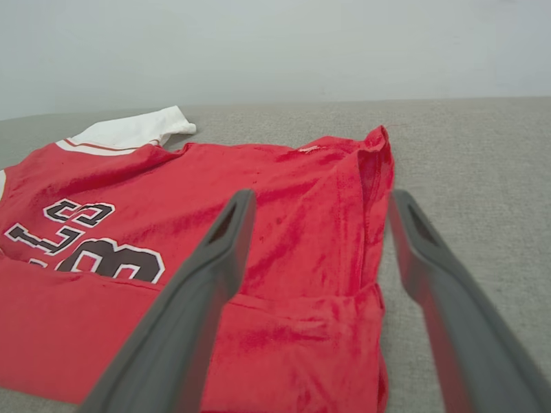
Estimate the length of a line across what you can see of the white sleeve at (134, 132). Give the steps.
Real span ≈ 14.8 cm
Edges: (62, 148), (188, 121)
Apparent span = √((188 - 62)² + (148 - 121)²) = 129 px
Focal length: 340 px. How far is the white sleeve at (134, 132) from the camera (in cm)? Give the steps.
Depth = focal length × real span / apparent span = 340 × 14.8 / 129 = 39.0 cm
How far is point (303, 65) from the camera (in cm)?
57.1
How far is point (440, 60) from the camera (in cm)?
52.3
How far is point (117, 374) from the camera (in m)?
0.06
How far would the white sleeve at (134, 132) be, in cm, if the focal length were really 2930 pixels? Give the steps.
Depth = focal length × real span / apparent span = 2930 × 14.8 / 129 = 336.2 cm
